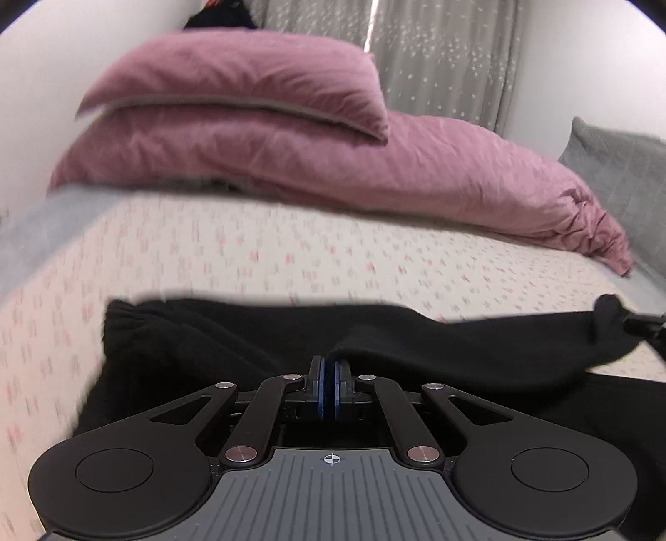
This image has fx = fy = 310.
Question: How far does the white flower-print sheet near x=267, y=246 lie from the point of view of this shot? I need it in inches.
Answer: 15.2 in

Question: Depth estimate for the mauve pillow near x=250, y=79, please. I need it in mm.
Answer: 427 mm

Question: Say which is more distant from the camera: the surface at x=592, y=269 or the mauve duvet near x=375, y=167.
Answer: the surface at x=592, y=269

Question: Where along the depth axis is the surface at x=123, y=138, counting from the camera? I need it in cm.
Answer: 43.0 cm

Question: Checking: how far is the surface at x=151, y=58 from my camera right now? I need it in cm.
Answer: 38.3 cm

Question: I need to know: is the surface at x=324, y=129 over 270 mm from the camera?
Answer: yes

